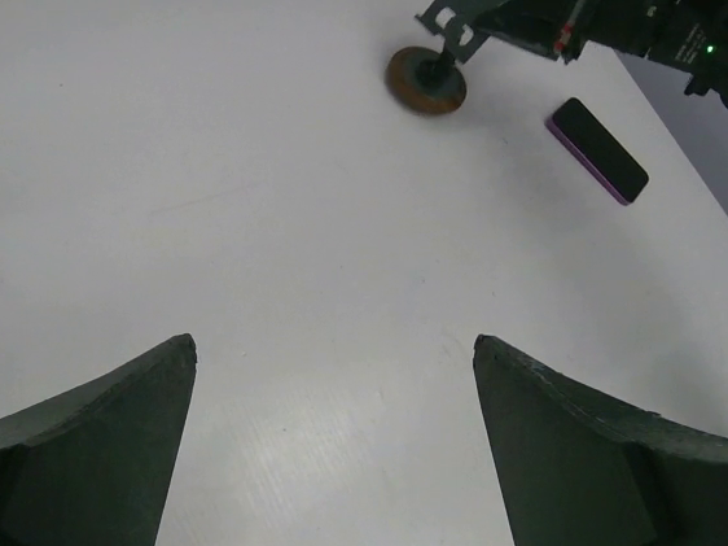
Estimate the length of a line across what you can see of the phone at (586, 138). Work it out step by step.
Actual size ≈ 14.6 cm
Opposite edges: (558, 108), (639, 194)
Size in pixels = √((639 - 558)² + (194 - 108)²) = 118 px
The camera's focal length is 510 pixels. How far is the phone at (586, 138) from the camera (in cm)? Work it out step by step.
Distance from the camera = focal length · actual size / size in pixels = 510 · 14.6 / 118 = 63.1 cm
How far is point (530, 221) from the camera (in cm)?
55.5
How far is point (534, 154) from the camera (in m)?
0.595
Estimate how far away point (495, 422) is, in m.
0.130
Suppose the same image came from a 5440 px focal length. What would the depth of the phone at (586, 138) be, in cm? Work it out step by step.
Distance from the camera = focal length · actual size / size in pixels = 5440 · 14.6 / 118 = 673.1 cm
